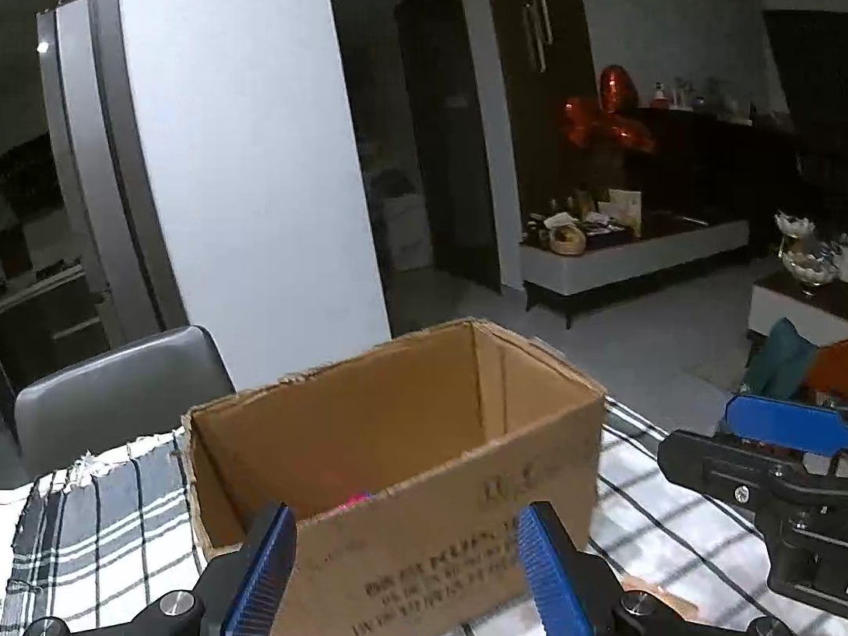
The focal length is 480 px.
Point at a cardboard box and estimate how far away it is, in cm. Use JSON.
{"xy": [458, 423], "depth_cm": 40.4}
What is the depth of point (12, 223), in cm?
245.1
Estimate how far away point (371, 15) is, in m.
2.76
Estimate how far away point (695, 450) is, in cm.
13.0
